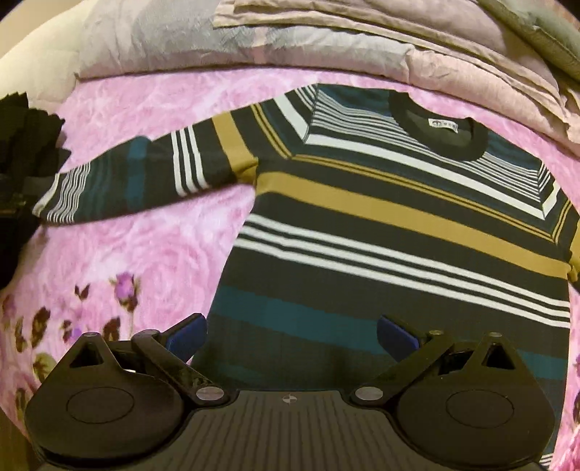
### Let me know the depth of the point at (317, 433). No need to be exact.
~4 cm

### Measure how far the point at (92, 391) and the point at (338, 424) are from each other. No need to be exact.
~6 cm

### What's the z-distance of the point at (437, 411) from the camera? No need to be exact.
~4 cm

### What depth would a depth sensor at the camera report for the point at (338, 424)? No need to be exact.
~4 cm

